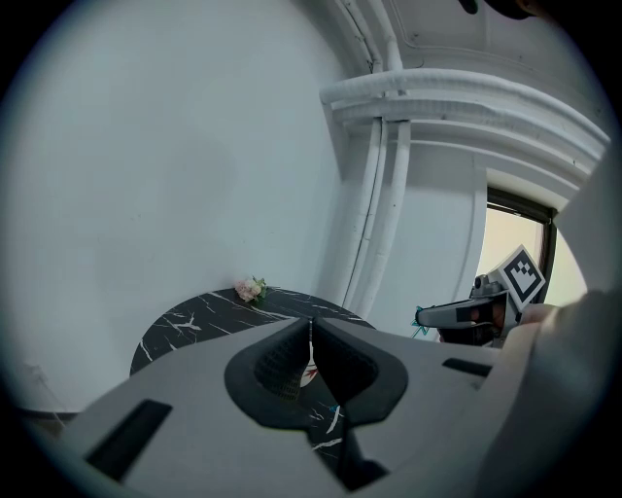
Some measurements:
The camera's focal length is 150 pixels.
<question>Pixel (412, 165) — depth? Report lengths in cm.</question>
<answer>~93.1 cm</answer>
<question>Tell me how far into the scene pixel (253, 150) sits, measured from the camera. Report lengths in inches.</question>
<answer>~22.6 in</answer>
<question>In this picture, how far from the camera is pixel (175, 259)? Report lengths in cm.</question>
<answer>~43.3 cm</answer>
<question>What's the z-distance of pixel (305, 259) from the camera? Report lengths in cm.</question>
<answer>~109.6 cm</answer>
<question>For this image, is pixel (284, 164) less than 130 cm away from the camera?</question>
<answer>yes</answer>
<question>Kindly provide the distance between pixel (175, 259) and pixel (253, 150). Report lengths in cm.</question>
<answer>~56.0 cm</answer>
